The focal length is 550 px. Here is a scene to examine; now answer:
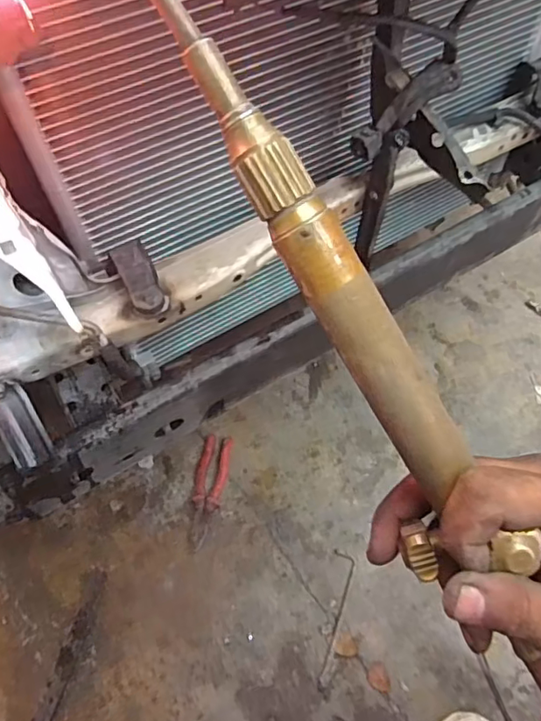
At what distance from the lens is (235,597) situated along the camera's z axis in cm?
86.5

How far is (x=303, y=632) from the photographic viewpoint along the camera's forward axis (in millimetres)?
840

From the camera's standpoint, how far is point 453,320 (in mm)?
1092

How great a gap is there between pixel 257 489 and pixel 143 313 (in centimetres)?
50.5

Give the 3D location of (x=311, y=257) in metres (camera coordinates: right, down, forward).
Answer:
(0.017, -0.042, 0.219)

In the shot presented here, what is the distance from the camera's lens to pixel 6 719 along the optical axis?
2.540 ft

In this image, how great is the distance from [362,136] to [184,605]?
72.9 cm

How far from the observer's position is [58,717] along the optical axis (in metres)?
0.780

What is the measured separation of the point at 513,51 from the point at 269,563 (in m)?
0.801

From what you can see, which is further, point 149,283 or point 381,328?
point 149,283

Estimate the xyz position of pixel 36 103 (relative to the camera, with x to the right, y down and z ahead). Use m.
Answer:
(-0.174, -0.192, 0.412)

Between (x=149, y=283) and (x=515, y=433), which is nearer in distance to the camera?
(x=149, y=283)

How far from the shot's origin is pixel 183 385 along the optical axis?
0.588 meters

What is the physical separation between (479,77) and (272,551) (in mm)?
741

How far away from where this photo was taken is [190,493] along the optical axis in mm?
943

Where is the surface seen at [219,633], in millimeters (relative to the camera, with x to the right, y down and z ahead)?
(-77, 416, 841)

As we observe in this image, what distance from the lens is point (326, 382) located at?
3.373 ft

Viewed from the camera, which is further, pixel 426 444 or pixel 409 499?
pixel 409 499

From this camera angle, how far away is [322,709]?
79.2 centimetres

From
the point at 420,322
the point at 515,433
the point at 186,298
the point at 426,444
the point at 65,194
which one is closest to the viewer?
the point at 426,444

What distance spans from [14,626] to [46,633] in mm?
49

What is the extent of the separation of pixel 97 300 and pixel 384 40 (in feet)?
1.157

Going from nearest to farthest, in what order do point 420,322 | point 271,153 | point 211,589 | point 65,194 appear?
point 271,153 → point 65,194 → point 211,589 → point 420,322
